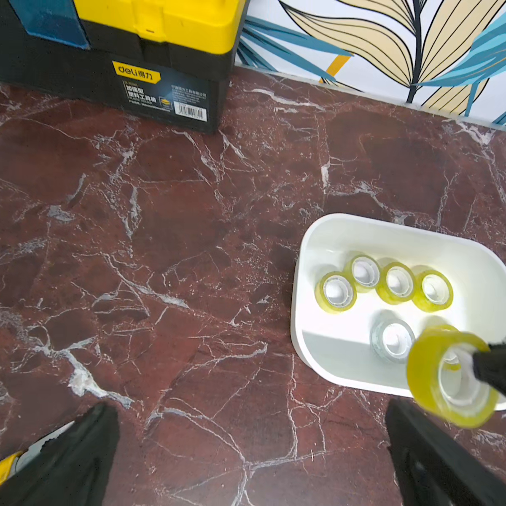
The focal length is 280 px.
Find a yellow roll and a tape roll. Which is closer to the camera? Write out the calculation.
Yellow roll: pixel (433, 297), depth ~ 35.6 cm
Tape roll: pixel (450, 392), depth ~ 16.0 cm
Compare the depths: 16.0 < 35.6
Closer to the camera: tape roll
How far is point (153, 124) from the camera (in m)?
0.399
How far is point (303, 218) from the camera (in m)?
0.382
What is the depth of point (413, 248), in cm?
34.8
